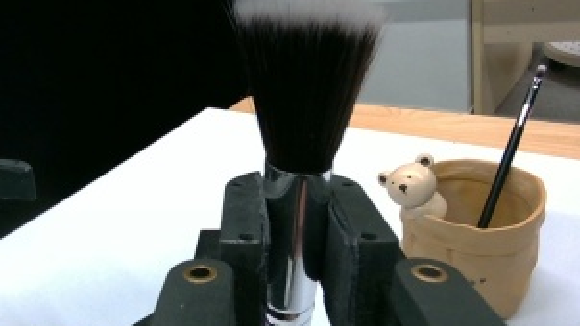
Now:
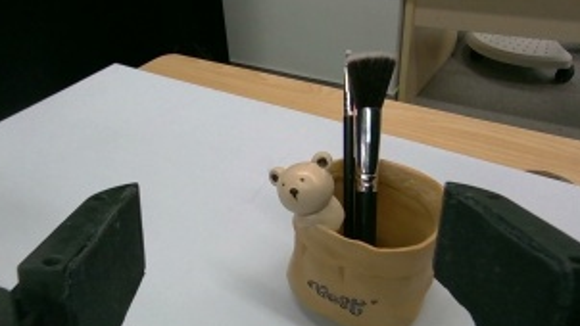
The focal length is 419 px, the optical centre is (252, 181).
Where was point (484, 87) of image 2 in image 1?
[571, 96]
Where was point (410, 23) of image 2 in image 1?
[479, 42]
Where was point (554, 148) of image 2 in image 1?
out of view
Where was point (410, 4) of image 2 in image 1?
[477, 24]
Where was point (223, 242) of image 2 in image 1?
hidden
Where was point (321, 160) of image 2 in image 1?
[424, 160]
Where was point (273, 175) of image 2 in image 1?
[381, 177]
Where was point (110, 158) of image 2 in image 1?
[219, 186]
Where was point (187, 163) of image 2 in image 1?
hidden
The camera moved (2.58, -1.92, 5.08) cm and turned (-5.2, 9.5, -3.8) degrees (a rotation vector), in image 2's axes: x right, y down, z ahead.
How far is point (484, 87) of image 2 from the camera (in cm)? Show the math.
Same point in image 1: (571, 96)
Lens distortion: small
Without the rotation = (571, 96) rotated by (5.2, -9.5, 3.8) degrees = (483, 84)
Parallax in y = 84 − 87 = -3 px, too small to triangulate
Depth ≈ 161.6 cm
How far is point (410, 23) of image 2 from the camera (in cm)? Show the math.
Same point in image 1: (479, 42)
Lens distortion: small
Without the rotation = (479, 42) rotated by (5.2, -9.5, 3.8) degrees = (411, 23)
Parallax in x = 411 − 410 = 1 px, too small to triangulate
Depth ≈ 135.4 cm
